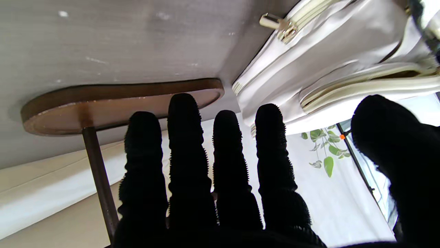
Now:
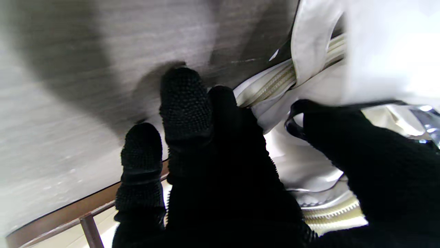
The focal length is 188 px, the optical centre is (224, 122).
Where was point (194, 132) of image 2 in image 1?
moved
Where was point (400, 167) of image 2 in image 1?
on the gripper
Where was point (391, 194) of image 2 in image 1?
on the gripper
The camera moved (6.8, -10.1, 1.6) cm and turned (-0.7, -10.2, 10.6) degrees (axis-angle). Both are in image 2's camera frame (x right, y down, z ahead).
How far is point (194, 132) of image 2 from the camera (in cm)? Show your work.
Same point in image 1: it moved, so can't triangulate
Depth ≈ 6.3 cm
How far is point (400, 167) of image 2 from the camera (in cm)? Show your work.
Same point in image 1: it moves with the camera, so can't triangulate
Depth ≈ 5.2 cm
